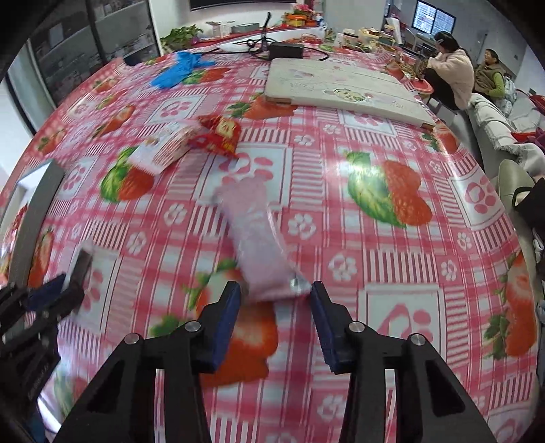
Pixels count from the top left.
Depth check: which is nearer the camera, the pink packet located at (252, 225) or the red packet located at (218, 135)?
pink packet
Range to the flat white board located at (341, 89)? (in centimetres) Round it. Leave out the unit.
23
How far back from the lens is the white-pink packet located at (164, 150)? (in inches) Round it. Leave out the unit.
6
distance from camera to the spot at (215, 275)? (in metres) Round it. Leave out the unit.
0.13
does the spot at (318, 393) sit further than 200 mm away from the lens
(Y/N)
N
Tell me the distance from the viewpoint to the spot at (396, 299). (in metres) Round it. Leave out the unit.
0.12
